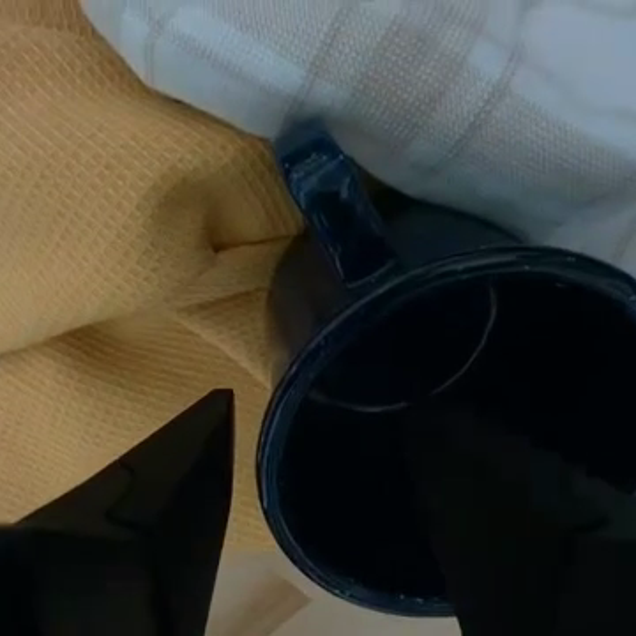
Say whether the navy mug at pixel <470, 433> is less than 10 millimetres from the pincer tips. Answer yes or no. no
How far does the yellow cloth at pixel <13, 212> lie from the point of view of this shot, in mm? 169 millimetres
Need the left-right offset of the yellow cloth at pixel <13, 212> wrt the fingertips. (Unit: mm) left 90 millimetres
As viewed from the wrist camera, by how much is the yellow cloth at pixel <13, 212> above or below the gripper's line, in mm? up 28 millimetres
